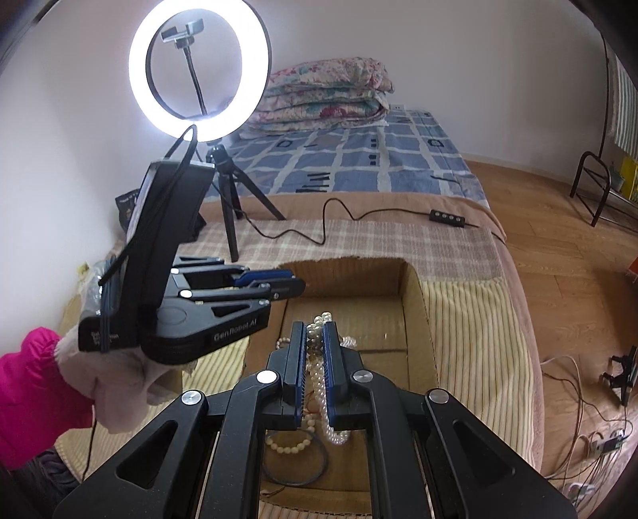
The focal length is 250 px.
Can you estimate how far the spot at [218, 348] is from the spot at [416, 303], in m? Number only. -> 0.201
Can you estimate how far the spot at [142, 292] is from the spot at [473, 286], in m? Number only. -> 0.356
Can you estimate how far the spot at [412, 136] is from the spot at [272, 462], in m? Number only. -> 1.025
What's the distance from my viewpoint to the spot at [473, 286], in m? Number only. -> 0.286
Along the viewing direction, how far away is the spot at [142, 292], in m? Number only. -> 0.098
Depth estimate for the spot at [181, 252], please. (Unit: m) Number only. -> 0.470
